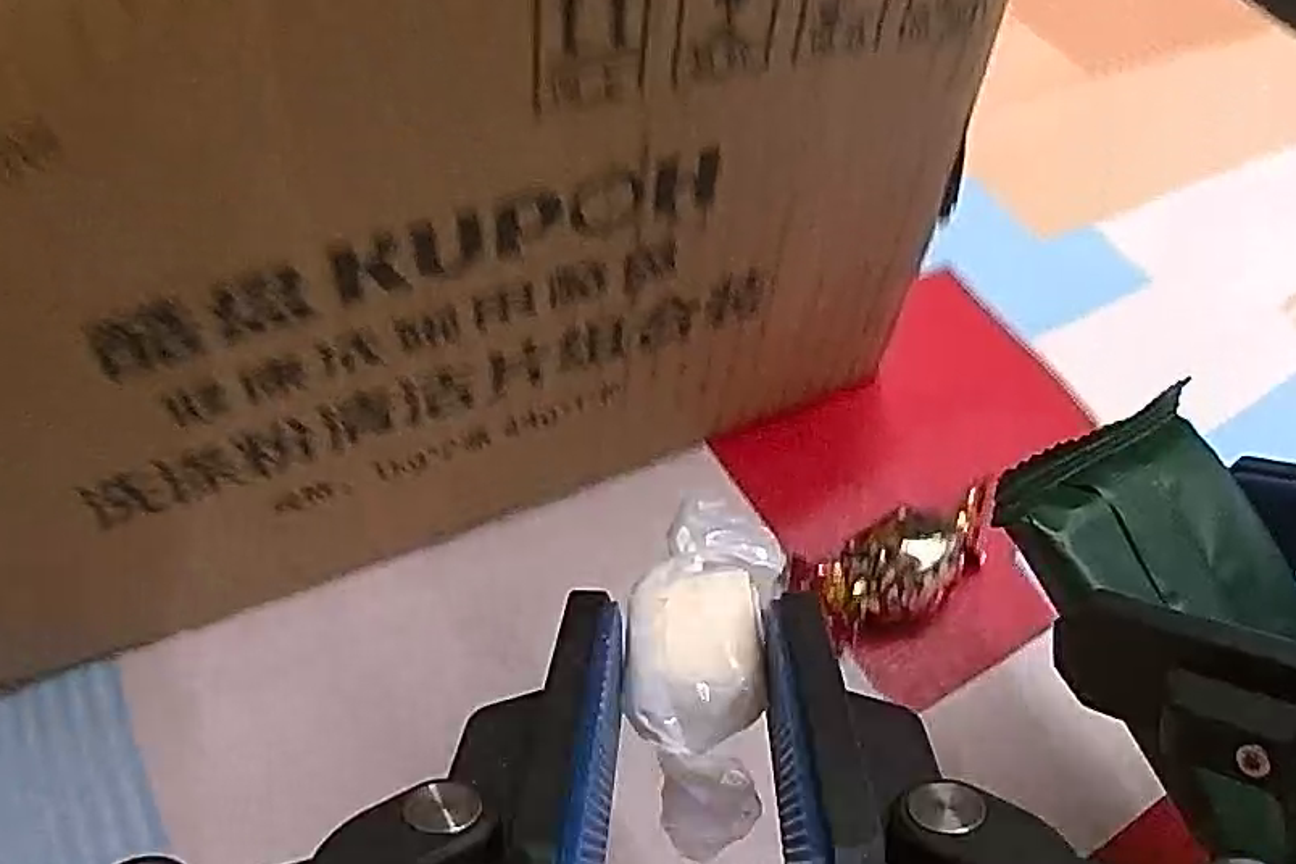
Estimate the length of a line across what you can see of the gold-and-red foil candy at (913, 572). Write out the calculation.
True size ≈ 2.4 cm
Edges: (885, 516), (935, 616)
Apparent size = sqrt((935 - 885)^2 + (616 - 516)^2) = 112 px
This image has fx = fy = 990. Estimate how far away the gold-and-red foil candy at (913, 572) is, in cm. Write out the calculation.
Depth = focal length * true size / apparent size = 990 * 2.4 / 112 = 21.2 cm
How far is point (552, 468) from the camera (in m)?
0.209
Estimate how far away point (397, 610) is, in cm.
20.0
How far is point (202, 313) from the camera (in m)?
0.131
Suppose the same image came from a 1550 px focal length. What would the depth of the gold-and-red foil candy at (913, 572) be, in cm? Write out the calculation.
Depth = focal length * true size / apparent size = 1550 * 2.4 / 112 = 33.2 cm
